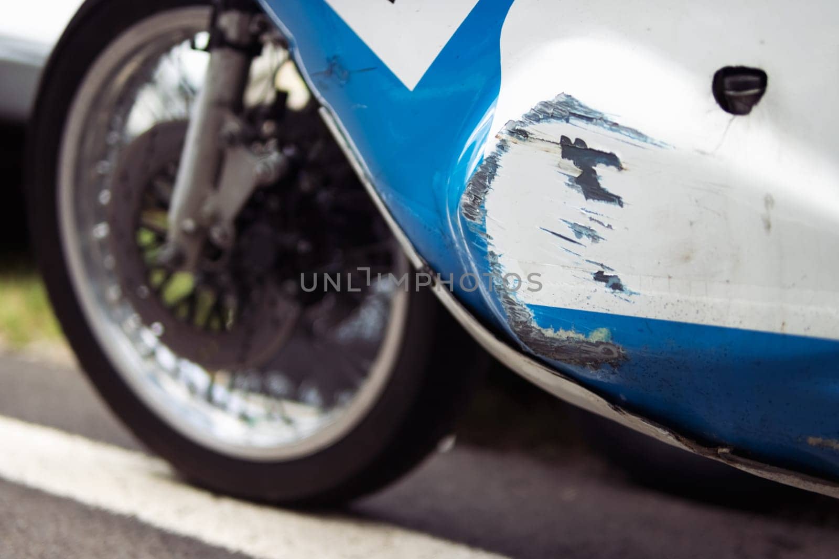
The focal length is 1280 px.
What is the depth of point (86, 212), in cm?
141.4
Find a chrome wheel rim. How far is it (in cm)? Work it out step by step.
Position in the image: (141, 340)
Endpoints: (84, 78), (296, 458)
Span in pixels = √((296 − 84)² + (458 − 78)²) = 435 px
True span ≈ 47.0 cm
Distance = focal length × true span / span in pixels = 1280 × 47.0 / 435 = 138.3 cm
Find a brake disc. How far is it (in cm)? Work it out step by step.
Position in the image: (201, 296)
Endpoints: (120, 159), (251, 366)
Span in pixels = √((251 − 120)² + (366 − 159)²) = 245 px
True span ≈ 26.1 cm
Distance = focal length × true span / span in pixels = 1280 × 26.1 / 245 = 136.4 cm
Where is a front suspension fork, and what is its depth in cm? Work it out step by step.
Position in the image: (212, 136)
Endpoints: (181, 267), (244, 10)
Span in pixels = √((244 − 181)² + (267 − 10)²) = 265 px
True span ≈ 26.1 cm
Distance = focal length × true span / span in pixels = 1280 × 26.1 / 265 = 126.1 cm
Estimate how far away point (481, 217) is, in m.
1.01
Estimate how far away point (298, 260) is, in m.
1.33
